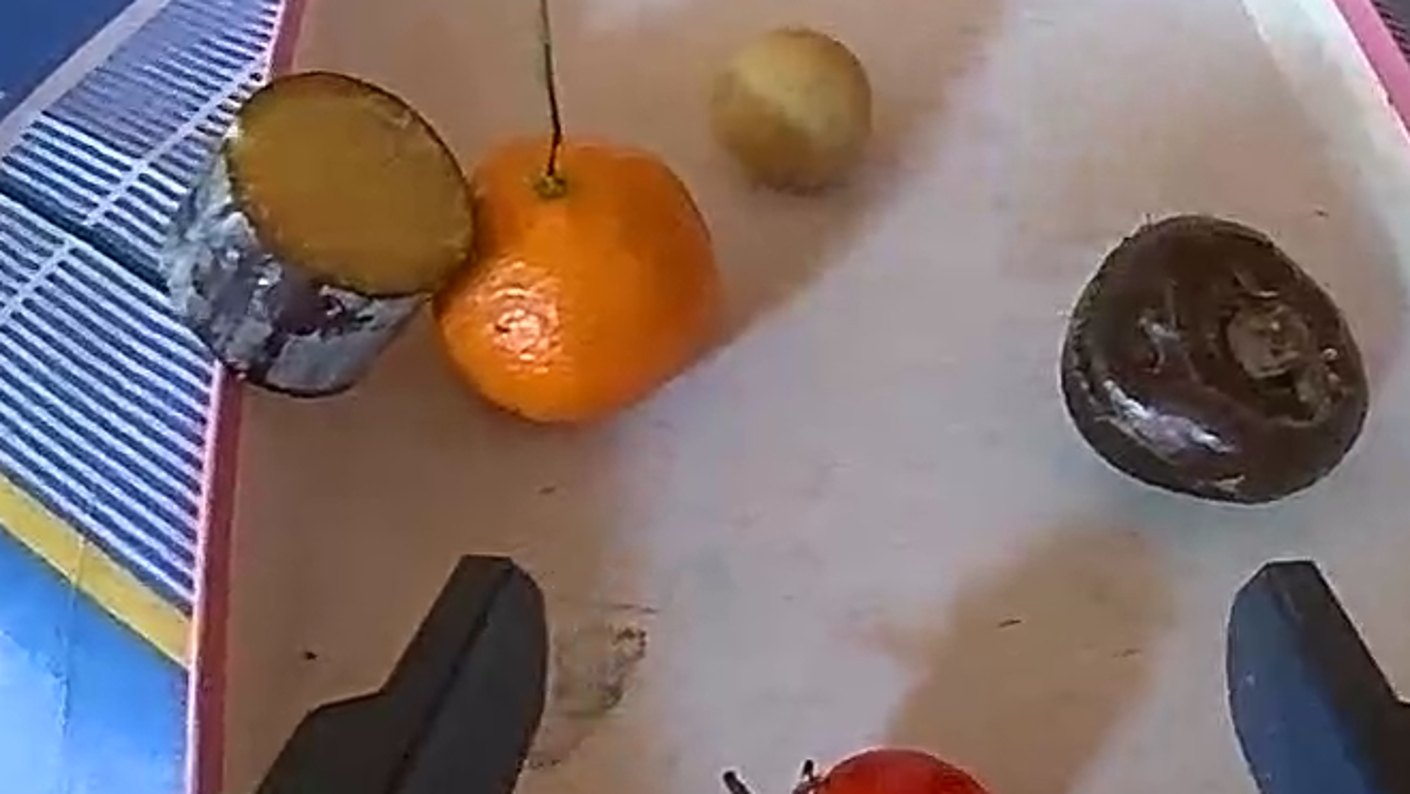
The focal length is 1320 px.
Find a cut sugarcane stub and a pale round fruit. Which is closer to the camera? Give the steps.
Cut sugarcane stub: at (324, 232), depth: about 15.0 cm
Pale round fruit: at (788, 110), depth: about 20.9 cm
Depths: 15.0 < 20.9
Closer to the camera: cut sugarcane stub
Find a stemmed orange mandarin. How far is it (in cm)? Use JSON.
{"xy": [578, 307], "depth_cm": 17.1}
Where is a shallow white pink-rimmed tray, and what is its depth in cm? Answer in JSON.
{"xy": [966, 78], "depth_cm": 24.4}
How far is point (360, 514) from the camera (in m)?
0.177
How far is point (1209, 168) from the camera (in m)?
0.235
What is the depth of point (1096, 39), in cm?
25.5
